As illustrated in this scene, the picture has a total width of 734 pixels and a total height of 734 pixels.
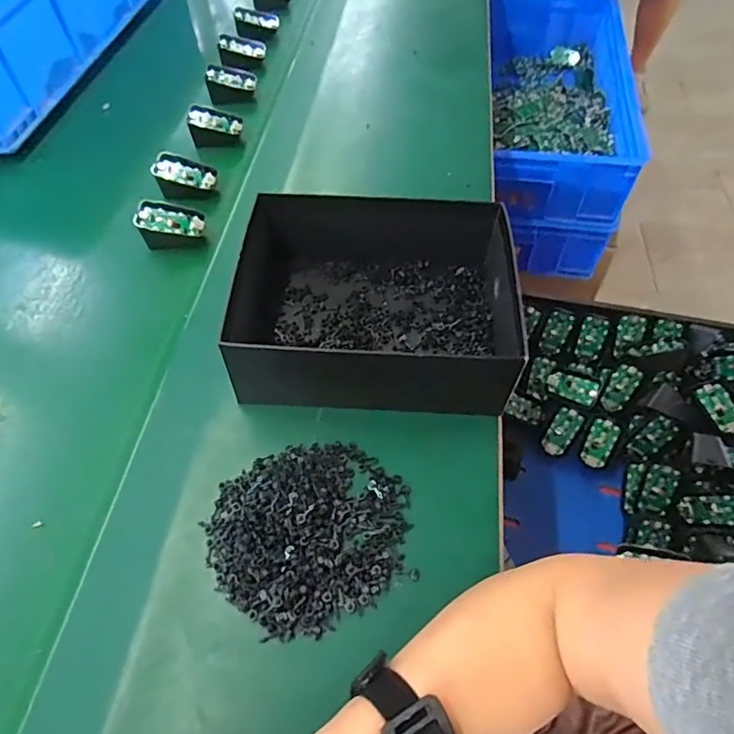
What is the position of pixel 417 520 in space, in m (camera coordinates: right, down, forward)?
(0.038, 0.117, 0.406)

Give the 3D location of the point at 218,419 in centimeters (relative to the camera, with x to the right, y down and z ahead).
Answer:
(-12.9, 4.5, 45.7)

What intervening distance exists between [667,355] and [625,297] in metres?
0.866

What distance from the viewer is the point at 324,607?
36.5cm

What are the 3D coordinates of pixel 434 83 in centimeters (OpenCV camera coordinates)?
(9.5, -40.3, 75.3)

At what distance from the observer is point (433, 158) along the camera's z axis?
663 millimetres

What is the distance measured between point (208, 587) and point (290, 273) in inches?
12.03

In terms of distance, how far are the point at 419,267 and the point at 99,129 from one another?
19.42 inches

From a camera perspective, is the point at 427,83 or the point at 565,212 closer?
the point at 427,83

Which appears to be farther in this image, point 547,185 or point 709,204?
point 709,204

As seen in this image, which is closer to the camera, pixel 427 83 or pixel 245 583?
pixel 245 583

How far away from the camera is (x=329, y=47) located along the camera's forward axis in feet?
2.678

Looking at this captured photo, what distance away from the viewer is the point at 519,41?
1.233 meters

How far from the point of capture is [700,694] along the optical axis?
202mm

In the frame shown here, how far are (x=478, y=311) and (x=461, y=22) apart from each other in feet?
1.949

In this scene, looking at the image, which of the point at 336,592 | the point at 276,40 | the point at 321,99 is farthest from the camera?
the point at 276,40

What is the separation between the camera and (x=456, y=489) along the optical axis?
0.421 meters

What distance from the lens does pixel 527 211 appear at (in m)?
0.966

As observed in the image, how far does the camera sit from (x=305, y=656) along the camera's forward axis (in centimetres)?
35.3

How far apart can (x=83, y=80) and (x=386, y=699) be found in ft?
2.790

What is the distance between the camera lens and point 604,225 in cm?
94.3

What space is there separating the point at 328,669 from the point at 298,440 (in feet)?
0.556

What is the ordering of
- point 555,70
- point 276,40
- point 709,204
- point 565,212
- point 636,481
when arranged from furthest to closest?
point 709,204, point 555,70, point 565,212, point 276,40, point 636,481
